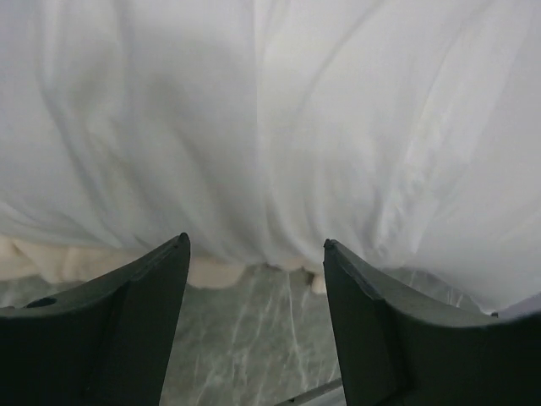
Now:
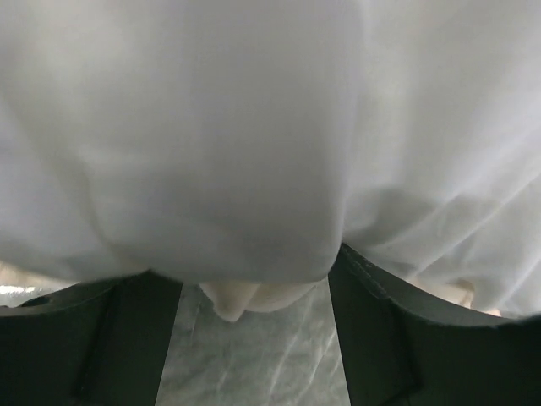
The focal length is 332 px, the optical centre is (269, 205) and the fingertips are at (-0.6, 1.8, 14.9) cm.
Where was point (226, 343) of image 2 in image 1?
[203, 312]
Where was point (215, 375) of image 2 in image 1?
[198, 331]
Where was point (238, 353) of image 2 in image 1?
[211, 317]
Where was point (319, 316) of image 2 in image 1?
[259, 292]
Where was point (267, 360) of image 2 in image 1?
[229, 321]
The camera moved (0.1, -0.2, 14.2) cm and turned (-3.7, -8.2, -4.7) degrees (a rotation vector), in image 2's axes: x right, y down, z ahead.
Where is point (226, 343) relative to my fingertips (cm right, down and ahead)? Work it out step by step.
Match in image 1: (203, 312)
Lens distortion: small
Without the rotation = (203, 312) rotated by (3.7, 8.2, 4.7) degrees = (245, 283)
Shift in y = 283 - 343 = -60 px
Pixels from centre = 283 - 205 = 78 px
Depth = (focal length * move down - pixels from centre * move ahead) / shift = (332 * (-0.2) - 78 * 14.2) / (-60) = (-66.4 - 1107.6) / (-60) = -1174 / (-60) = 19.6 cm
Right of the camera = (x - centre x) * depth / focal length = (226 - 269) * 19.6 / 332 = -2.5 cm
Down from the camera = (y - centre y) * depth / focal length = (343 - 205) * 19.6 / 332 = 8.1 cm
From the fingertips = (right, down, depth) - fingertips = (-2.5, 8.1, 19.6) - (-0.6, 1.8, 14.9) = (-1.9, 6.3, 4.7) cm
Would the fingertips close on that exact spot? no
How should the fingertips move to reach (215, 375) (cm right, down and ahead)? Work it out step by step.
Match in image 1: (198, 331)
Lens distortion: small
Without the rotation = (198, 331) rotated by (3.7, 8.2, 4.7) degrees = (239, 301)
Shift in y = 301 - 375 = -74 px
Pixels from centre = 301 - 205 = 96 px
Depth = (focal length * move down - pixels from centre * move ahead) / shift = (332 * (-0.2) - 96 * 14.2) / (-74) = (-66.4 - 1363.2) / (-74) = -1429.6 / (-74) = 19.3 cm
Right of the camera = (x - centre x) * depth / focal length = (215 - 269) * 19.3 / 332 = -3.1 cm
Down from the camera = (y - centre y) * depth / focal length = (375 - 205) * 19.3 / 332 = 9.9 cm
From the fingertips = (right, down, depth) - fingertips = (-3.1, 9.9, 19.3) - (-0.6, 1.8, 14.9) = (-2.5, 8.1, 4.4) cm
Would the fingertips close on that exact spot? no
